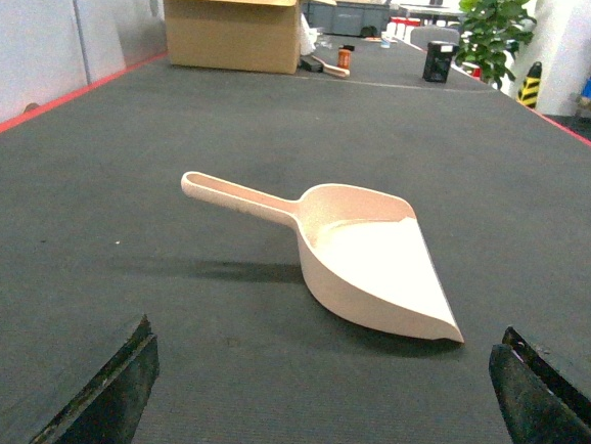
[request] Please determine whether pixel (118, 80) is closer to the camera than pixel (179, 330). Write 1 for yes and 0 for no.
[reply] 0
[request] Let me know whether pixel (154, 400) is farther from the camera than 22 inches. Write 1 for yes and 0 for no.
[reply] 0
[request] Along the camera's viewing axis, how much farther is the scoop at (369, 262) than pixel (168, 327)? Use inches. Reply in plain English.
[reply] Depth difference is 4.0 inches.
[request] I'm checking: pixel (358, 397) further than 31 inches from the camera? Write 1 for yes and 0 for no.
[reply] 0
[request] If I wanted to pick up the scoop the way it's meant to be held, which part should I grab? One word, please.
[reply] Handle
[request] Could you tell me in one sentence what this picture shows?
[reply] A pale beige scoop lies on a dark grey work surface between two gripper fingers, with a cardboard box, a green plant and other items in the background.
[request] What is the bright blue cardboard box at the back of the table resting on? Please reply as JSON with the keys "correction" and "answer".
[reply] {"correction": "The cardboard box is brown, not bright blue.", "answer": "It is resting on the dark grey surface."}
